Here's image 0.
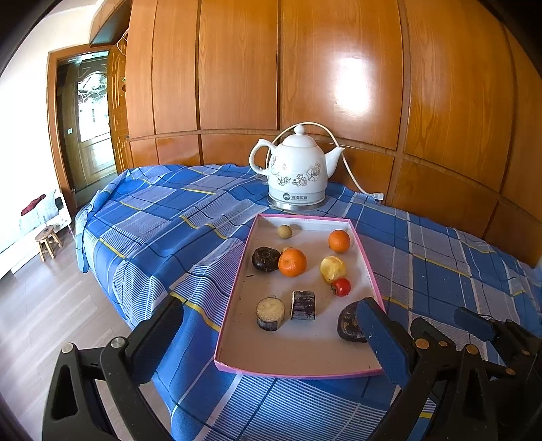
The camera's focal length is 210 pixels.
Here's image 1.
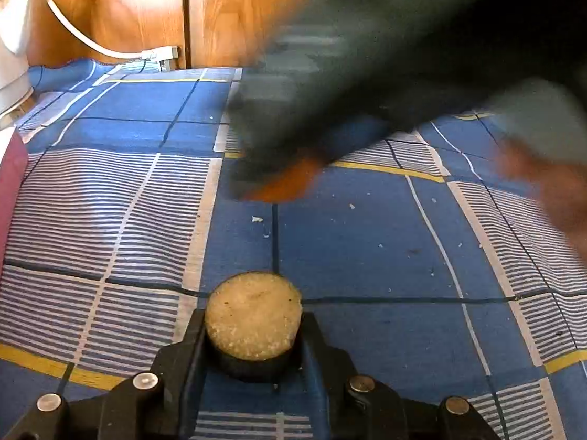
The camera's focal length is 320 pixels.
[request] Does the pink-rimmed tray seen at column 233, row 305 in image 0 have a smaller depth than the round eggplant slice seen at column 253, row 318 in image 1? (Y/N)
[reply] N
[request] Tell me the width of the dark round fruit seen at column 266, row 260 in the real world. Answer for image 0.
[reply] roughly 1.6 inches
